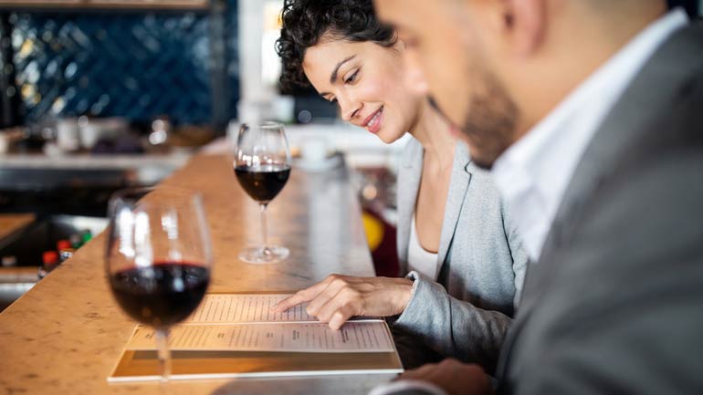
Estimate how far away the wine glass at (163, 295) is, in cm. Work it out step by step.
Edges: (163, 187), (163, 380)
Real size ≈ 22.7 cm
Size in pixels = 380 − 187 = 193 px
Focal length ≈ 610 px
Depth = focal length × real size / size in pixels = 610 × 22.7 / 193 = 71.7 cm
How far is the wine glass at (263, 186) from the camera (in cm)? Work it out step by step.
Edges: (259, 122), (268, 263)
Real size ≈ 33.4 cm
Size in pixels = √((268 − 259)² + (263 − 122)²) = 141 px
Depth = focal length × real size / size in pixels = 610 × 33.4 / 141 = 144.5 cm
